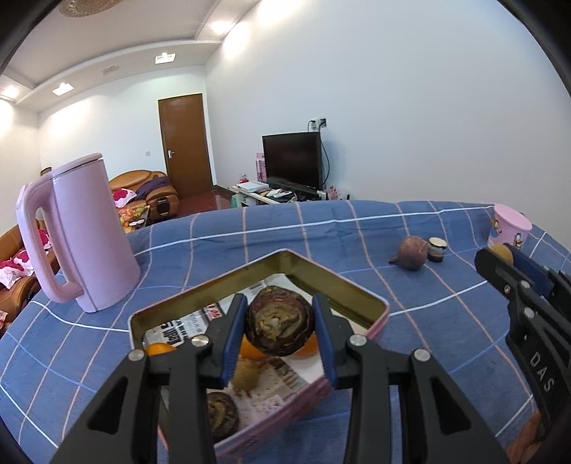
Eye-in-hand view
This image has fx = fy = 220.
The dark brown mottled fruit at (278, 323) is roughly 0.035 m across.
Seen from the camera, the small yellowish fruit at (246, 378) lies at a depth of 0.146 m.
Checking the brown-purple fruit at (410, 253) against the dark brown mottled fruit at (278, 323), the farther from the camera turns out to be the brown-purple fruit.
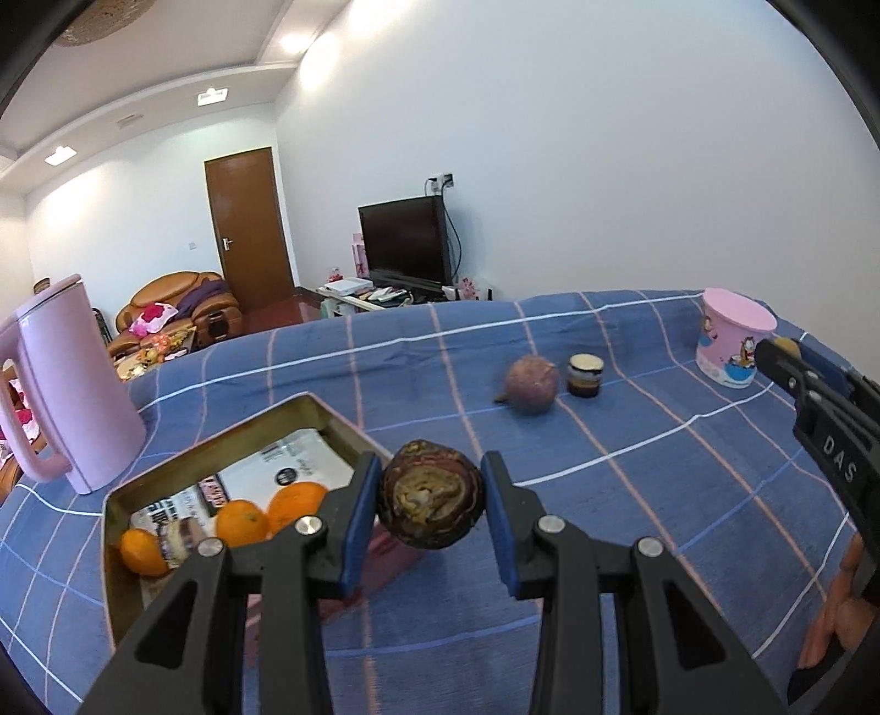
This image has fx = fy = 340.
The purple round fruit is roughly 0.046 m across.
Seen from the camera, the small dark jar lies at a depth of 0.283 m.
